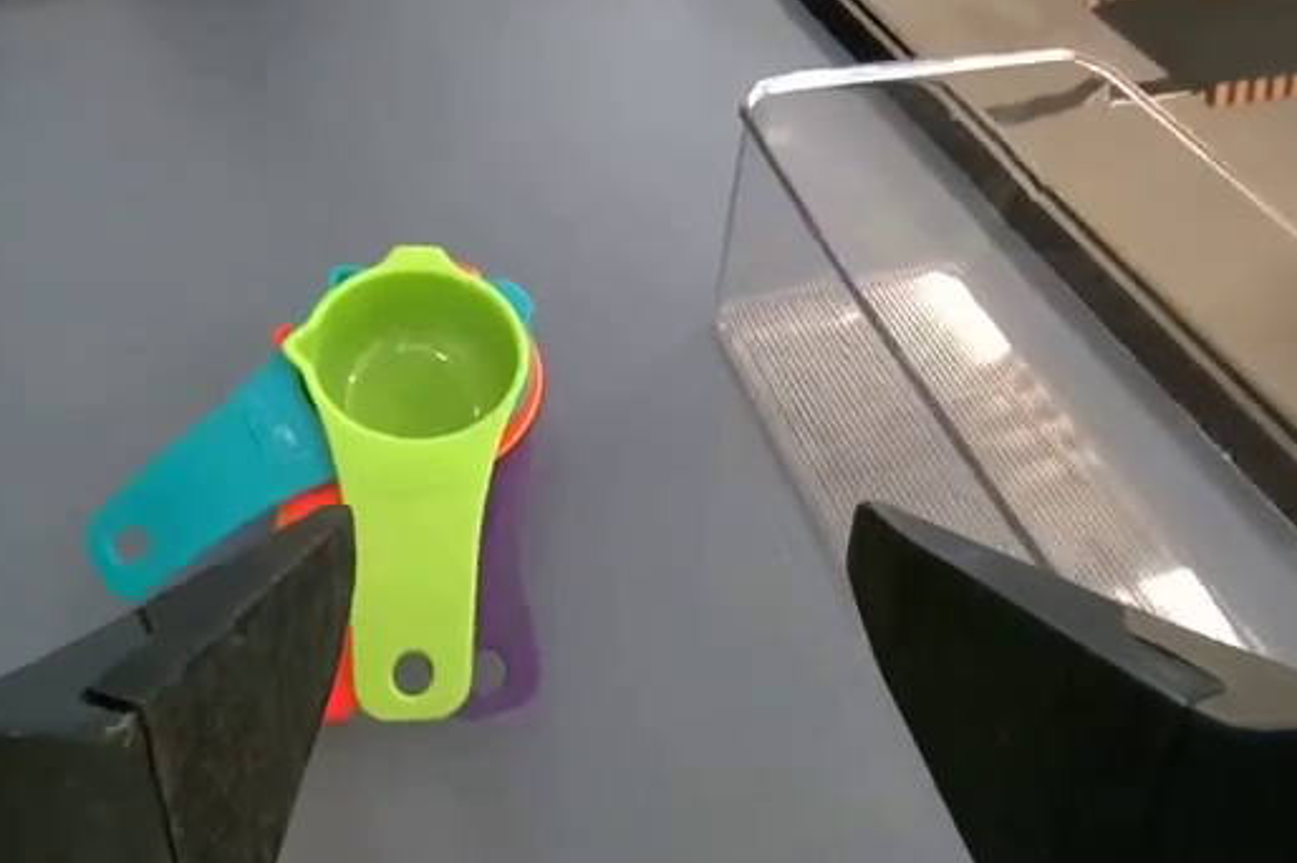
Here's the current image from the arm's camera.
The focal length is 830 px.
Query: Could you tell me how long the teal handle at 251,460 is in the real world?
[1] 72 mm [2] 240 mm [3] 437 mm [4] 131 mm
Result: 1
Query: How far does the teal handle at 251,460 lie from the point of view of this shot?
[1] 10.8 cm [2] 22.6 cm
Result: 2
